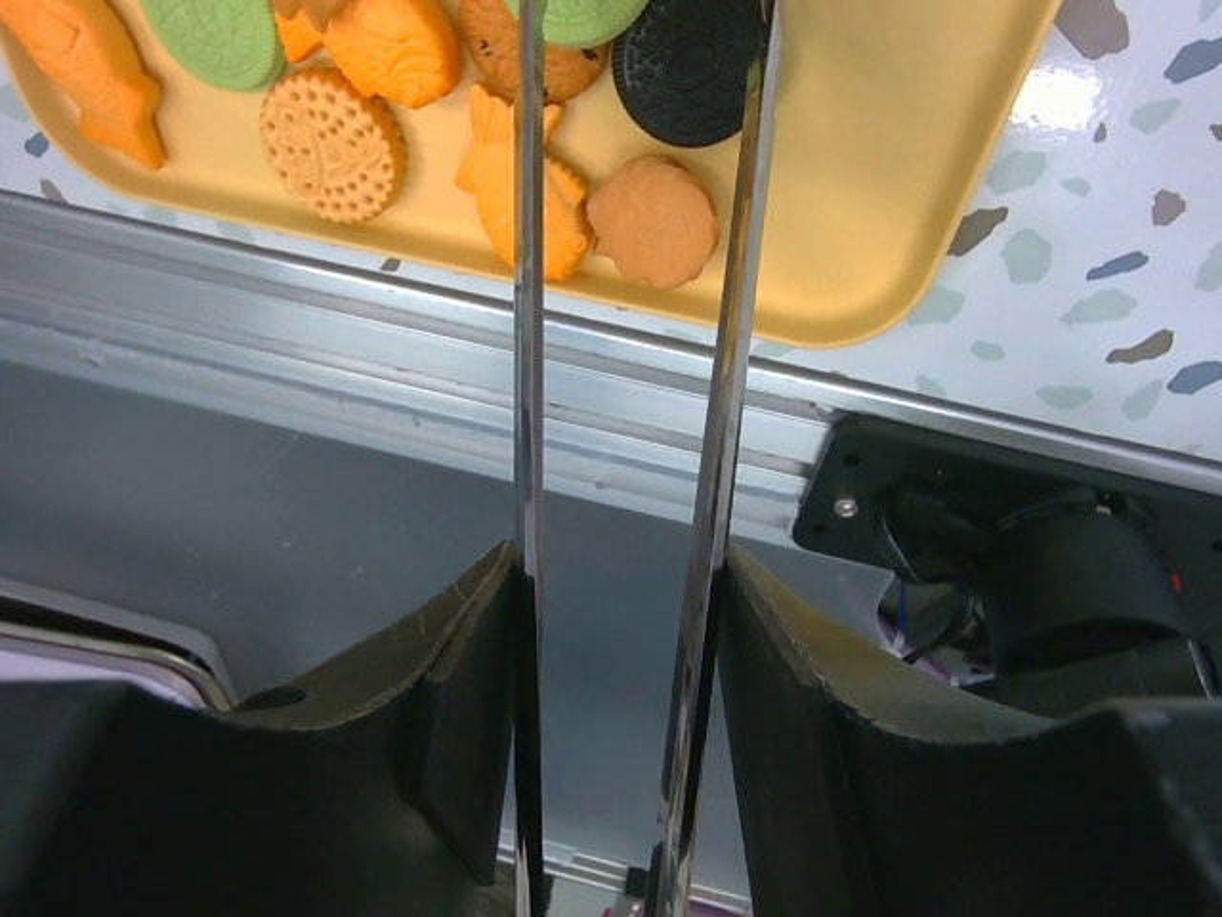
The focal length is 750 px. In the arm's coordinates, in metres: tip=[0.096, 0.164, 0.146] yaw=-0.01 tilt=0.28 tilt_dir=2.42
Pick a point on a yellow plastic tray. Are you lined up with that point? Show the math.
Yellow plastic tray: at (898, 86)
Going straight down, the gripper lands at: (708, 268)
Offset right in the image ≈ 0.049 m
Offset up in the image ≈ 0.059 m
Image right, in the arm's axes = (cos(yaw), sin(yaw)) = (cos(-0.01), sin(-0.01)) = (1.000, -0.010)
Image up, in the arm's axes = (-sin(yaw), cos(yaw)) = (0.010, 1.000)
Move = offset right * image right + offset up * image up = 0.049 * (1.000, -0.010) + 0.059 * (0.010, 1.000) = (0.050, 0.059) m
Goal = tip + move = (0.096, 0.164) + (0.050, 0.059) = (0.146, 0.223) m
Distance to move = sqrt(0.050^2 + 0.059^2) = 0.077 m
Lined up (within 0.02 m)? 0.077 >= 0.02, so no
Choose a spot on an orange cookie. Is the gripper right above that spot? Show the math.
Orange cookie: at (333, 142)
Going straight down, the gripper lands at: (708, 268)
Offset right in the image ≈ -0.121 m
Offset up in the image ≈ 0.038 m
Image right, in the arm's axes = (cos(yaw), sin(yaw)) = (cos(-0.01), sin(-0.01)) = (1.000, -0.010)
Image up, in the arm's axes = (-sin(yaw), cos(yaw)) = (0.010, 1.000)
Move = offset right * image right + offset up * image up = -0.121 * (1.000, -0.010) + 0.038 * (0.010, 1.000) = (-0.121, 0.039) m
Goal = tip + move = (0.096, 0.164) + (-0.121, 0.039) = (-0.025, 0.203) m
Distance to move = sqrt((-0.121)^2 + 0.039^2) = 0.127 m
Lined up (within 0.02 m)? 0.127 >= 0.02, so no
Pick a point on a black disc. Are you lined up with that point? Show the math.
Black disc: at (680, 62)
Going straight down, the gripper lands at: (708, 268)
Offset right in the image ≈ -0.010 m
Offset up in the image ≈ 0.065 m
Image right, in the arm's axes = (cos(yaw), sin(yaw)) = (cos(-0.01), sin(-0.01)) = (1.000, -0.010)
Image up, in the arm's axes = (-sin(yaw), cos(yaw)) = (0.010, 1.000)
Move = offset right * image right + offset up * image up = -0.010 * (1.000, -0.010) + 0.065 * (0.010, 1.000) = (-0.009, 0.065) m
Goal = tip + move = (0.096, 0.164) + (-0.009, 0.065) = (0.087, 0.229) m
Distance to move = sqrt((-0.009)^2 + 0.065^2) = 0.066 m
Lined up (within 0.02 m)? 0.066 >= 0.02, so no
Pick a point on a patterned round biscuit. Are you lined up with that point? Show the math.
Patterned round biscuit: at (222, 39)
Going straight down, the gripper lands at: (708, 268)
Offset right in the image ≈ -0.152 m
Offset up in the image ≈ 0.065 m
Image right, in the arm's axes = (cos(yaw), sin(yaw)) = (cos(-0.01), sin(-0.01)) = (1.000, -0.010)
Image up, in the arm's axes = (-sin(yaw), cos(yaw)) = (0.010, 1.000)
Move = offset right * image right + offset up * image up = -0.152 * (1.000, -0.010) + 0.065 * (0.010, 1.000) = (-0.151, 0.067) m
Goal = tip + move = (0.096, 0.164) + (-0.151, 0.067) = (-0.055, 0.231) m
Distance to move = sqrt((-0.151)^2 + 0.067^2) = 0.165 m
Lined up (within 0.02 m)? 0.165 >= 0.02, so no
